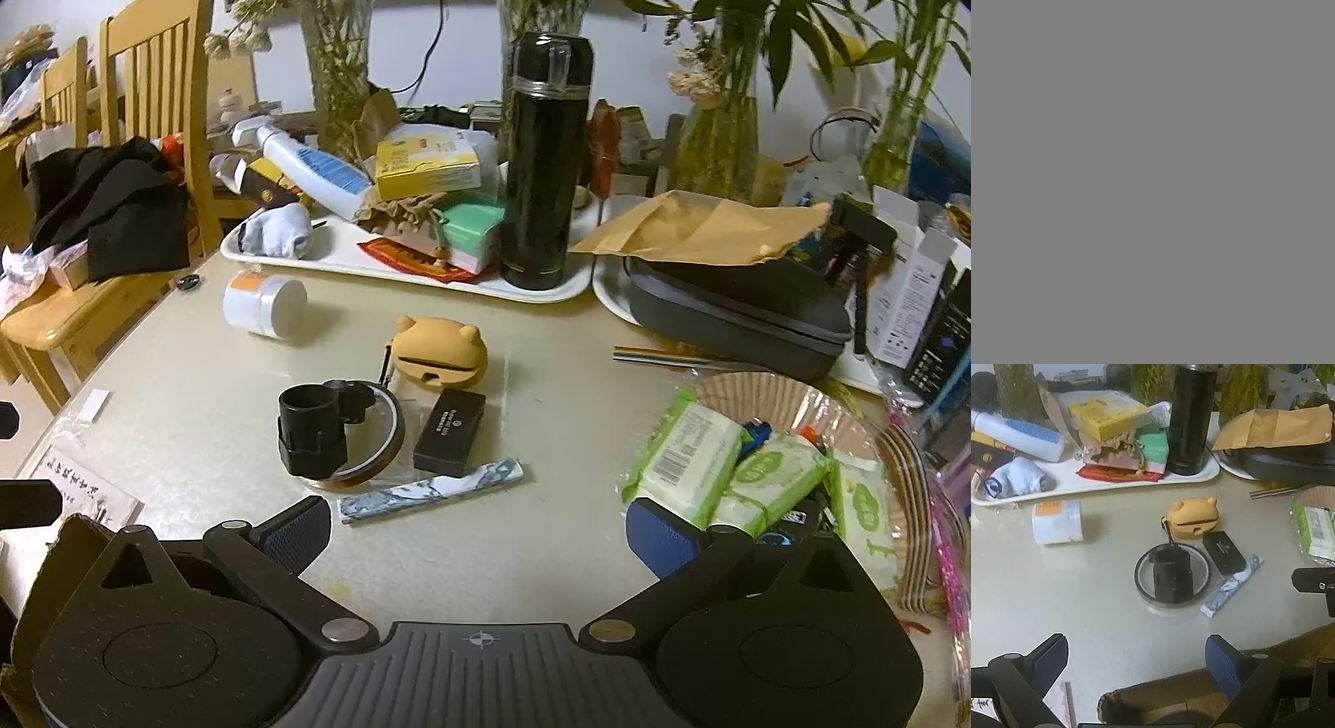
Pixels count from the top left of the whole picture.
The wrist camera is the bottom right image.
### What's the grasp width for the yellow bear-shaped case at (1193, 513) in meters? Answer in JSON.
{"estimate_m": 0.068}

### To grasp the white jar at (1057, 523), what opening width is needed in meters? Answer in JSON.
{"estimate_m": 0.061}

